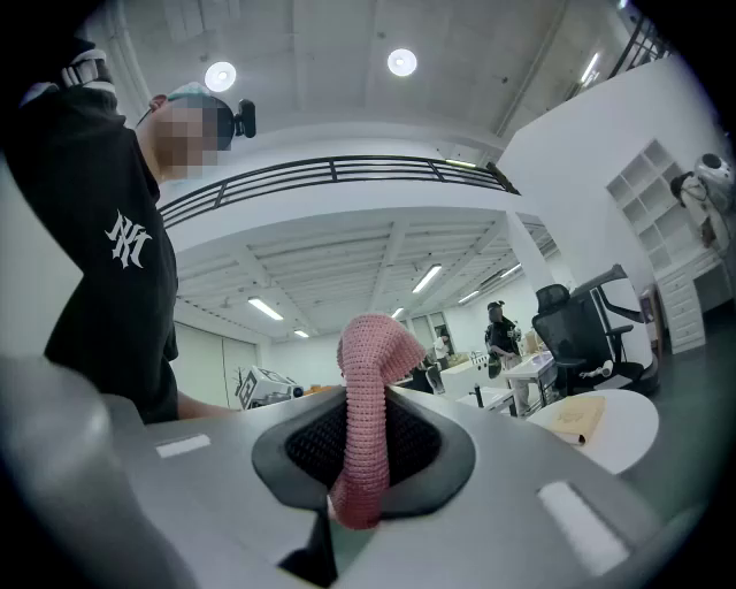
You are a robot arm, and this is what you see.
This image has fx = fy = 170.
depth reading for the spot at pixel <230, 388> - 3.06 m.
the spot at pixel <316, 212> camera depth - 1.52 m.
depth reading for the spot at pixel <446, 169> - 2.44 m.
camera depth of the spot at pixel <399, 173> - 2.20 m.
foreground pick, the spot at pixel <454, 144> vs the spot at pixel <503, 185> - The spot at pixel <503, 185>.
